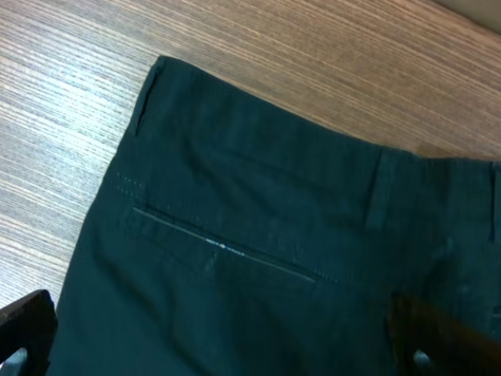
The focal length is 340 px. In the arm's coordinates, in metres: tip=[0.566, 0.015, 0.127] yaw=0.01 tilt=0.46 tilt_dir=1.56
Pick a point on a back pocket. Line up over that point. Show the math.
Back pocket: at (233, 259)
Going straight down, the gripper lands at: (219, 239)
Offset right in the image ~ 0.009 m
Offset up in the image ~ -0.013 m
Image right, in the arm's axes = (cos(yaw), sin(yaw)) = (cos(0.01), sin(0.01)) = (1.000, 0.010)
Image up, in the arm's axes = (-sin(yaw), cos(yaw)) = (-0.010, 1.000)
Move = offset right * image right + offset up * image up = 0.009 * (1.000, 0.010) + (-0.013) * (-0.010, 1.000) = (0.009, -0.013) m
Goal = tip + move = (0.566, 0.015) + (0.009, -0.013) = (0.575, 0.002) m
Length of the move = sqrt(0.009**2 + (-0.013)**2) = 0.016 m
Already lined up (within 0.02 m)? 0.016 < 0.02, so yes
